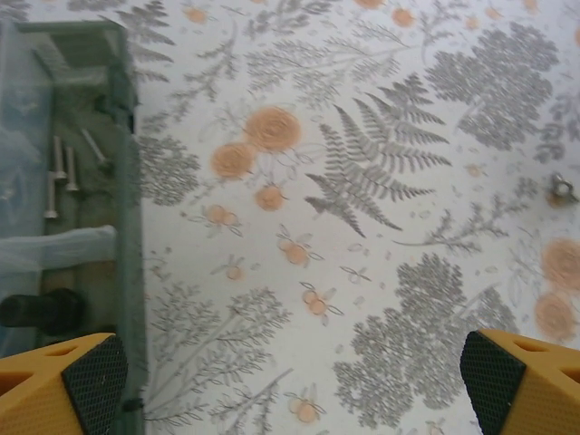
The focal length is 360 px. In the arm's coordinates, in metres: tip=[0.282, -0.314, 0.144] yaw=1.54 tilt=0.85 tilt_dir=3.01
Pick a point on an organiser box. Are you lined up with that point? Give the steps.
Organiser box: at (127, 181)
Going straight down, the gripper lands at: (271, 362)
Offset right in the picture ~ -0.084 m
Offset up in the picture ~ 0.095 m
Picture right, in the arm's axes = (cos(yaw), sin(yaw)) = (cos(1.54), sin(1.54)) = (0.031, 1.000)
Picture up, in the arm's axes = (-sin(yaw), cos(yaw)) = (-1.000, 0.031)
Move = offset right * picture right + offset up * picture up = -0.084 * (0.031, 1.000) + 0.095 * (-1.000, 0.031) = (-0.098, -0.081) m
New position = tip + move = (0.282, -0.314) + (-0.098, -0.081) = (0.184, -0.395) m
Length of the move = sqrt((-0.098)**2 + (-0.081)**2) = 0.127 m
Lined up (within 0.02 m)? 0.127 >= 0.02, so no
